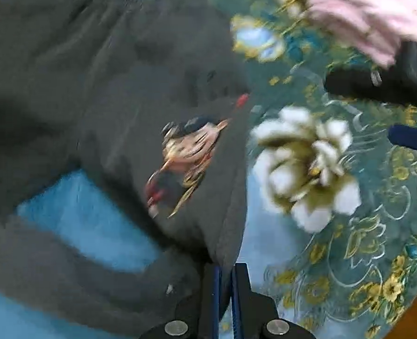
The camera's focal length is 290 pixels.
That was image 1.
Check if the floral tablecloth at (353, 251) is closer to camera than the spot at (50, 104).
No
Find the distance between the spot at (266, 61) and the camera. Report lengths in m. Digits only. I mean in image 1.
0.362
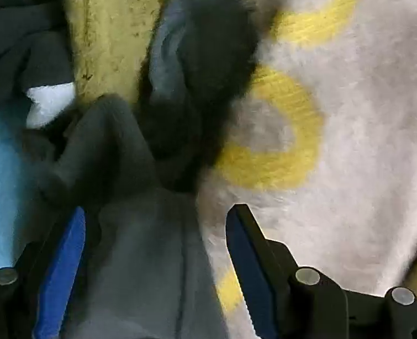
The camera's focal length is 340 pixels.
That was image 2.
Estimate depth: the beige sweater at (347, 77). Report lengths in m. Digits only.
0.131
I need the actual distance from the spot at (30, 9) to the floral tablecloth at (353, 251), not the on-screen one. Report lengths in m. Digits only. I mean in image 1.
0.514
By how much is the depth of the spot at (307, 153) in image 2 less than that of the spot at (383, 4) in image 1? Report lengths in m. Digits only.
0.198
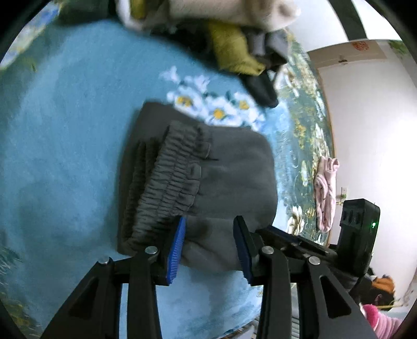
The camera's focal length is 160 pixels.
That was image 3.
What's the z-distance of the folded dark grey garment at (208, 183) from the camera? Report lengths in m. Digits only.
0.145
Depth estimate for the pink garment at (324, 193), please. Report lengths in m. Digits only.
0.516
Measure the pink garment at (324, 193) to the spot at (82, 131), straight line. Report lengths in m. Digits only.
0.728
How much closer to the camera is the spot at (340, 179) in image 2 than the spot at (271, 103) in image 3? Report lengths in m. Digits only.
0.162
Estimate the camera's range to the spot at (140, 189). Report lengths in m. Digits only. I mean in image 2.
0.145
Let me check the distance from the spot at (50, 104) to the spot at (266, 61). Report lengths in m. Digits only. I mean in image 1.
0.273
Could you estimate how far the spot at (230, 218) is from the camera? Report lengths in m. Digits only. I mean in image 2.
0.117
